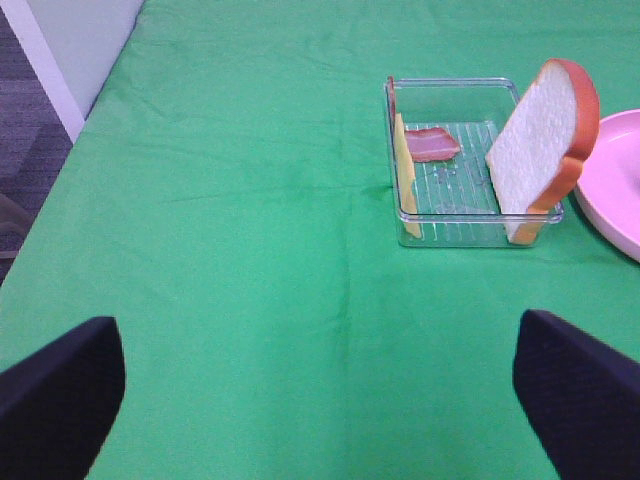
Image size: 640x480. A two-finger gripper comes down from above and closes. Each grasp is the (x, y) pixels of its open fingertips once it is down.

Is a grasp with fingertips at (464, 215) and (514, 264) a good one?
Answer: Yes

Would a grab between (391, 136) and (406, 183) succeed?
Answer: No

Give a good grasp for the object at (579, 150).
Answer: [[372, 194], [439, 192]]

